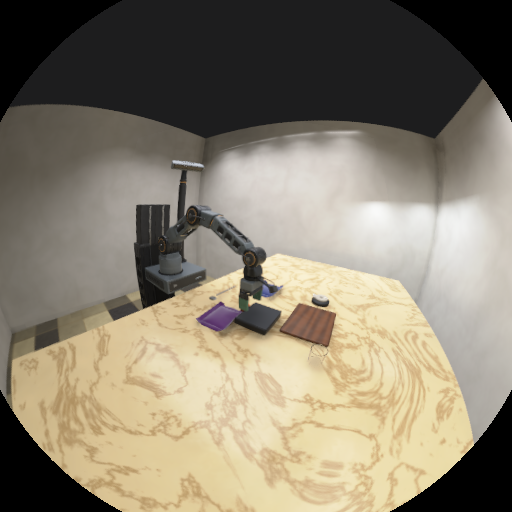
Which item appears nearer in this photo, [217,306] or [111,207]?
[217,306]

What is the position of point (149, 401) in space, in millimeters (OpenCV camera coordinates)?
(-260, 356, 261)

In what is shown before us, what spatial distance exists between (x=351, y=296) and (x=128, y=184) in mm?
2681

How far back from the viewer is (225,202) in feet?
8.56

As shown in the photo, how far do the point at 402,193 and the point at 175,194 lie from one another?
313.8cm

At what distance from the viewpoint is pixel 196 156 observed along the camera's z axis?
257.2cm

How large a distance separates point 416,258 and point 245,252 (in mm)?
2070

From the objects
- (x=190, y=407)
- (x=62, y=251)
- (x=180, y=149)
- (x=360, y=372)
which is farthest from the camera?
(x=180, y=149)

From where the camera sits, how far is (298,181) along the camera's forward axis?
2001 millimetres

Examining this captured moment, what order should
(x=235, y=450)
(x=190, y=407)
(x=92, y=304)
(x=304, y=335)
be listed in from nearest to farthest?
(x=235, y=450) → (x=190, y=407) → (x=304, y=335) → (x=92, y=304)

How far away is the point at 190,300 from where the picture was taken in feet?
2.56

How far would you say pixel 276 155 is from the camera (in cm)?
206.4

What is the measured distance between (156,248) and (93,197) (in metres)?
1.48

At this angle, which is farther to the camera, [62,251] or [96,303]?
[96,303]

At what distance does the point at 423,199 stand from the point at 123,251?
3.81 m

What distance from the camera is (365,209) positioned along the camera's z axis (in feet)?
5.46

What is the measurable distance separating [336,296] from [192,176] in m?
2.81

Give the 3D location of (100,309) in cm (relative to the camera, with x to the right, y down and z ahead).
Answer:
(-197.6, 68.0, 151.0)

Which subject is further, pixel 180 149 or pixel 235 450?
pixel 180 149

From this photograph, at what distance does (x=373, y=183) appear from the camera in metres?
1.55

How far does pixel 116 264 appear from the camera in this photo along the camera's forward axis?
1.81 metres

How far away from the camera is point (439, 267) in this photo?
107.4cm

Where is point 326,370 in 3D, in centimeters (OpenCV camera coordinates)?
(21.9, 35.6, 42.9)
